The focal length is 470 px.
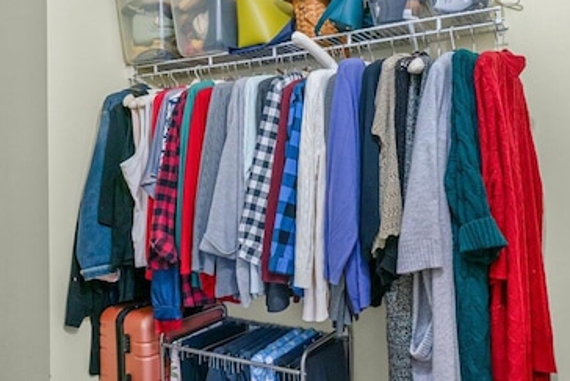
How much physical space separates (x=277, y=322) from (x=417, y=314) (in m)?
0.89

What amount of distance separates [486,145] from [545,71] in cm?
54

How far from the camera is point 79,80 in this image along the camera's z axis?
1.86m

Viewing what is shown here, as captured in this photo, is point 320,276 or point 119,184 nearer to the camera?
point 320,276

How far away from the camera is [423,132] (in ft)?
3.99

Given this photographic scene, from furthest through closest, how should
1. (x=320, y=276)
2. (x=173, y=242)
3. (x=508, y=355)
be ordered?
(x=173, y=242)
(x=320, y=276)
(x=508, y=355)

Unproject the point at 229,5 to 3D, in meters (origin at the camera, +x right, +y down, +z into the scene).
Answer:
(-0.21, -0.69, 1.84)

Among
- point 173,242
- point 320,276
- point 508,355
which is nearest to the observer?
point 508,355

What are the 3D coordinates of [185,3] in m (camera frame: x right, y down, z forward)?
(-0.38, -0.71, 1.88)

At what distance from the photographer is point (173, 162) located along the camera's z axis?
164 centimetres

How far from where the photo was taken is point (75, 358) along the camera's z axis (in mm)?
1821

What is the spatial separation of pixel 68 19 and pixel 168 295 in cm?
108

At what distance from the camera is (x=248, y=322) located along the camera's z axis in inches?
80.6

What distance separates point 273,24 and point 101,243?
1.01 meters

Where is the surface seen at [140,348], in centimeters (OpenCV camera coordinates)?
(-54, 60, 178)

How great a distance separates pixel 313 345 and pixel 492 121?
0.93 metres

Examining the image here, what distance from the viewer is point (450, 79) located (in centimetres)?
123

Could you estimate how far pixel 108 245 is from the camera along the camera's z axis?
176cm

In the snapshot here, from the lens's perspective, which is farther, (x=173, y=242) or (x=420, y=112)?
(x=173, y=242)

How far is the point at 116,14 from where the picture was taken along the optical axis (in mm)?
2036

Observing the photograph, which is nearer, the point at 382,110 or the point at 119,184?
the point at 382,110

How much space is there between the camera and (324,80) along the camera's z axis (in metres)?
1.42

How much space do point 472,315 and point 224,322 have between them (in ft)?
3.97
